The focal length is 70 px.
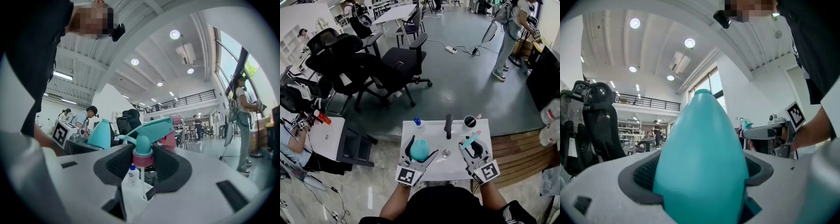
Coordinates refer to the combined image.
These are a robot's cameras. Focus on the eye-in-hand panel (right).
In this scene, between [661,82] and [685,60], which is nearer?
[685,60]

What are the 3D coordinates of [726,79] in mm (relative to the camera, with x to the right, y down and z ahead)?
(1122, -1416, 2963)

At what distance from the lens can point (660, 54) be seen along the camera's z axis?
3.49 metres

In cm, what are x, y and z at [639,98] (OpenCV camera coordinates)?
(-432.1, -97.4, 443.1)

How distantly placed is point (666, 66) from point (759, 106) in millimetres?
5781

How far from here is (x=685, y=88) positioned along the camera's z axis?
572.5 cm

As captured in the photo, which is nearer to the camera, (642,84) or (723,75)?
(723,75)

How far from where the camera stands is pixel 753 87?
2.06 m

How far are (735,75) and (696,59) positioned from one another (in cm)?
290.3

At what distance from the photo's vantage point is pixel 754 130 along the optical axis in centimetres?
15.1

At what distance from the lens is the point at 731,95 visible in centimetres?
272.0

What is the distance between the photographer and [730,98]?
9.004 feet

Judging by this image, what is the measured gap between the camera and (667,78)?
4.97 m

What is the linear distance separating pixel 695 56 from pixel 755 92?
401.2cm

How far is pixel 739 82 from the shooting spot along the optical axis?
8.150 ft

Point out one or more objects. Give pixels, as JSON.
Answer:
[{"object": "bottle", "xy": [700, 176]}]

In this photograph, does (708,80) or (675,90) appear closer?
(708,80)

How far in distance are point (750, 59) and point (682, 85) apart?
4823 mm
